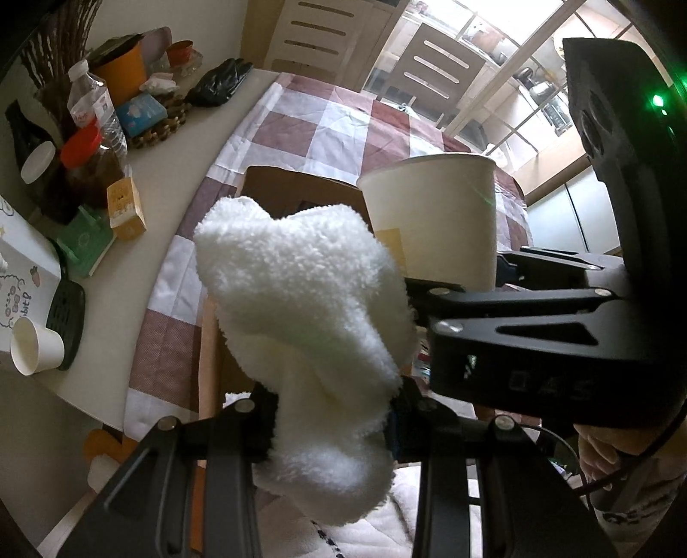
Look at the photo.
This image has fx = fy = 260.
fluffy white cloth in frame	Yes
